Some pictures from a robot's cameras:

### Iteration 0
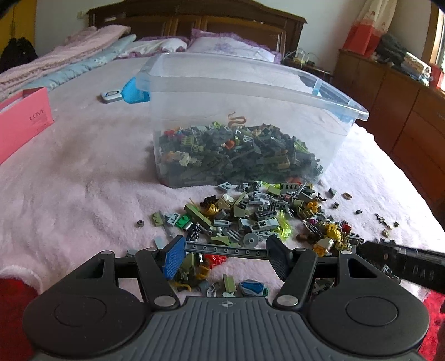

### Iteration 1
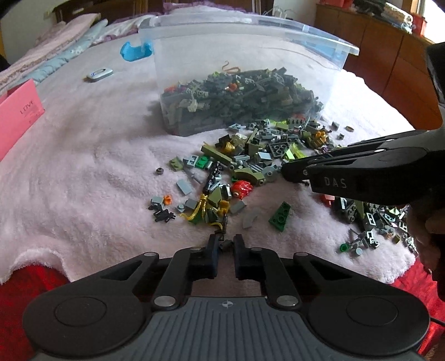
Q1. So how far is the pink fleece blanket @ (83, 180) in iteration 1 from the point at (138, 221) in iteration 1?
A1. About 9.6 centimetres.

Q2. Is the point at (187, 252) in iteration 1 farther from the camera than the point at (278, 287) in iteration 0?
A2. No.

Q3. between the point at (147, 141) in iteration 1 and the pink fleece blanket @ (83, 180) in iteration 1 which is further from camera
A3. The point at (147, 141) in iteration 1.

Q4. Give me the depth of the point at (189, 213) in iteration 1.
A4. About 18.2 centimetres.

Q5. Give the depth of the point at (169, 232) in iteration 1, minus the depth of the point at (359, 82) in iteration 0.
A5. -119.3 centimetres.

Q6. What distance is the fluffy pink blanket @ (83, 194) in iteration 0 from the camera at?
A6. About 21.6 centimetres.

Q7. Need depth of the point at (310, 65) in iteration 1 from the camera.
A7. About 21.4 centimetres.

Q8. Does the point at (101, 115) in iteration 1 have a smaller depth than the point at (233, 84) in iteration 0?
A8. No.

